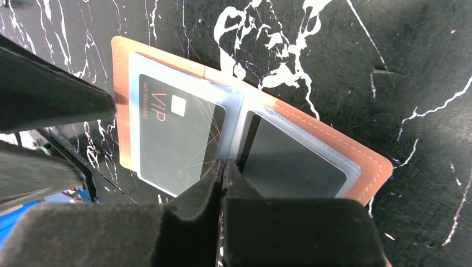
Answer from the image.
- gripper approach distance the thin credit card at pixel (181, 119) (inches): 0.8
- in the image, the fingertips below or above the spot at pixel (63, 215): above
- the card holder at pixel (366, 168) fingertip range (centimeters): 7.9
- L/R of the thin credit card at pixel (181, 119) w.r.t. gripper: left
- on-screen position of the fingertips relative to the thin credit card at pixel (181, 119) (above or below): below
